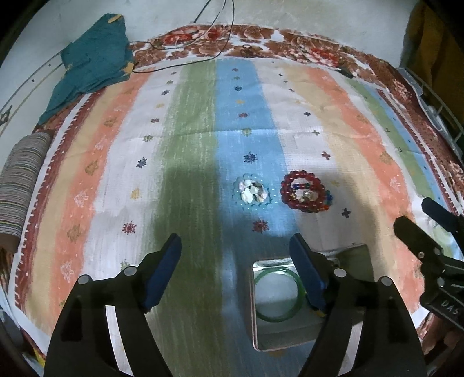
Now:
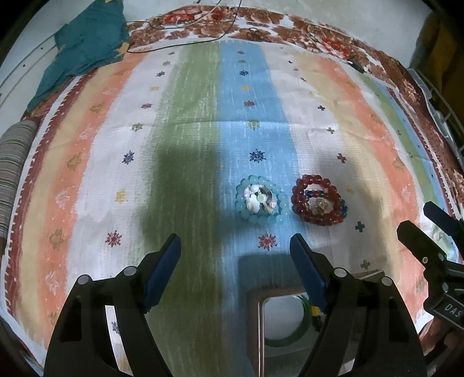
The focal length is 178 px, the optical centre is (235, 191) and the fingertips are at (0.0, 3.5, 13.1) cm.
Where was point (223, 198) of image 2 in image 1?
[222, 192]
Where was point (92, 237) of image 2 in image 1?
[109, 228]
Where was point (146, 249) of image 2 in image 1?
[157, 235]
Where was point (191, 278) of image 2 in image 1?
[194, 255]
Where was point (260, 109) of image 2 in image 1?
[252, 119]
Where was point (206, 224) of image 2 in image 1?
[207, 214]
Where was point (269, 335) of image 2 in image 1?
[264, 312]
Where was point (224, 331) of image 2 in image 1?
[223, 305]
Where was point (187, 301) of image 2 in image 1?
[191, 274]
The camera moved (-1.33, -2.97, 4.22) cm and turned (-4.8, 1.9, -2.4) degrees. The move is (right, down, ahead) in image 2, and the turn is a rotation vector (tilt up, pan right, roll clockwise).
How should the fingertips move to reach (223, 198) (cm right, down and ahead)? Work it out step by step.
In image 1: (222, 192)
Lens distortion: small
With the camera's turn undone = (222, 192) rotated by (4.8, -1.9, 2.4) degrees = (216, 176)
Shift in y = 176 - 198 = -22 px
Pixels from centre = 176 - 191 = -15 px
Depth = (focal length * move down - pixels from centre * move ahead) / shift = (178 * (-2.97) - (-15) * 4.22) / (-22) = (-528.66 - (-63.3)) / (-22) = -465.36 / (-22) = 21.2 cm
Right of the camera = (x - centre x) * depth / focal length = (223 - 235) * 21.2 / 178 = -1.4 cm
Down from the camera = (y - centre y) * depth / focal length = (198 - 191) * 21.2 / 178 = 0.8 cm
From the fingertips = (right, down, depth) - fingertips = (-1.4, 0.8, 21.2) - (0.0, 3.5, 13.1) = (-1.4, -2.7, 8.1) cm
If I closed now, would that point be between the fingertips? no
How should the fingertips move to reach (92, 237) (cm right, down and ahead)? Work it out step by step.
In image 1: (109, 228)
Lens distortion: too large to triangulate
Depth by eye ≈ 17.0 cm
Right of the camera ≈ -18.4 cm
Down from the camera ≈ 6.0 cm
From the fingertips = (right, down, depth) - fingertips = (-18.4, 6.0, 17.0) - (0.0, 3.5, 13.1) = (-18.4, 2.5, 3.9) cm
If I closed now, would that point be between the fingertips? no
